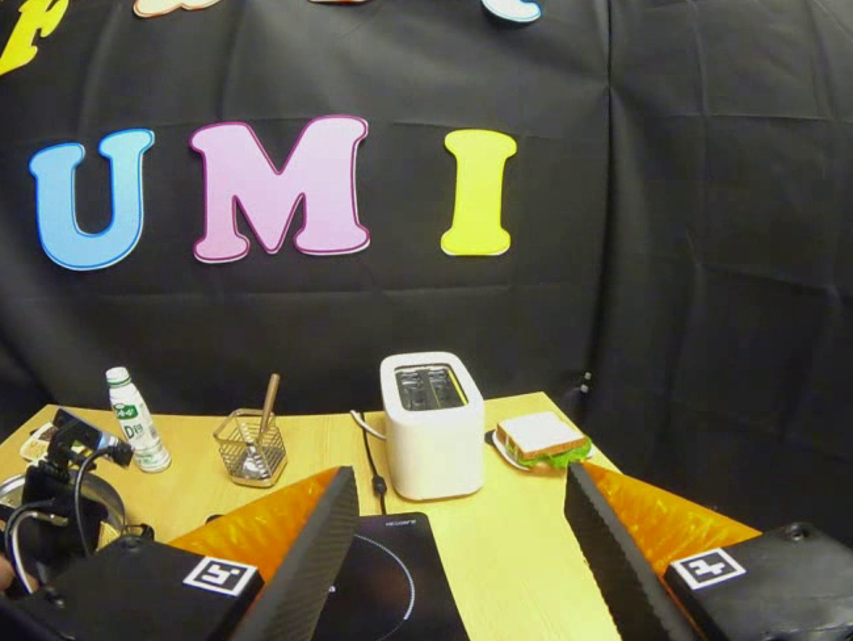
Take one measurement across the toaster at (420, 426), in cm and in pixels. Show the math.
Physical size ≈ 12.2 cm
Edges: (385, 429), (485, 422)
Apparent size = sqrt((485 - 385)^2 + (429 - 422)^2) = 100 px
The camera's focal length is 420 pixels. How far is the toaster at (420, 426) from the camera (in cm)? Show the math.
Depth = focal length * physical size / apparent size = 420 * 12.2 / 100 = 51.2 cm
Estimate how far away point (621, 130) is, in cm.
103.3
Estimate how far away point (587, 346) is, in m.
1.130
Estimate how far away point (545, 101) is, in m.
0.973
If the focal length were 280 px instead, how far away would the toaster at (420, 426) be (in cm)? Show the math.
Depth = focal length * physical size / apparent size = 280 * 12.2 / 100 = 34.2 cm
